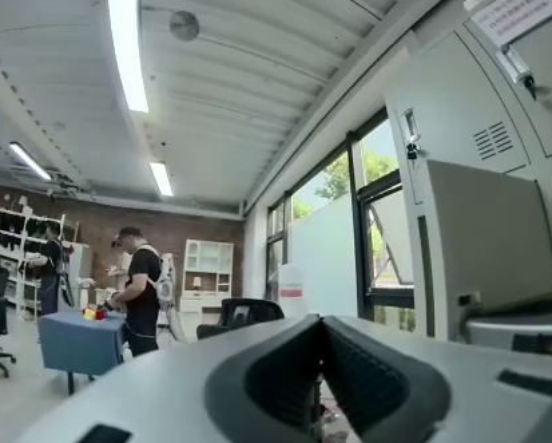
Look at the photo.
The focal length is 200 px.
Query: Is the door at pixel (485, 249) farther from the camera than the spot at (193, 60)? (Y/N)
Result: N
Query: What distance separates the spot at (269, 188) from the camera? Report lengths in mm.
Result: approximately 3407 mm
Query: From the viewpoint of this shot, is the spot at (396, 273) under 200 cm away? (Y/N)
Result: Y
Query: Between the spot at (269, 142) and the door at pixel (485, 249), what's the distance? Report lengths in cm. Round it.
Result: approximately 271 cm
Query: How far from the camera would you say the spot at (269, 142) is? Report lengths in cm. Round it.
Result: approximately 260 cm
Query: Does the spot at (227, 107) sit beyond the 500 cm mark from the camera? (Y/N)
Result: N
